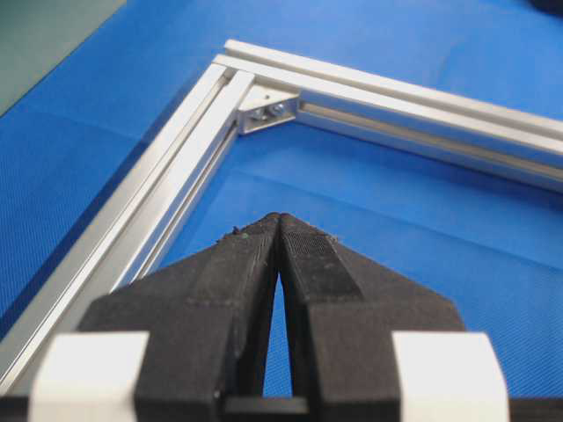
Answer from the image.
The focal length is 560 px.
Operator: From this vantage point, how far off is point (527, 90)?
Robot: 15.5 inches
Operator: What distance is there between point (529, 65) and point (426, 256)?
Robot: 8.4 inches
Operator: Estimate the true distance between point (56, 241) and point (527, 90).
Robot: 12.9 inches
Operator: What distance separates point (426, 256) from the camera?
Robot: 11.4 inches
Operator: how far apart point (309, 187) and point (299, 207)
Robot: 0.6 inches
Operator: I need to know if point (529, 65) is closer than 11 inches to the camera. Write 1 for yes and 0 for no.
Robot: 0
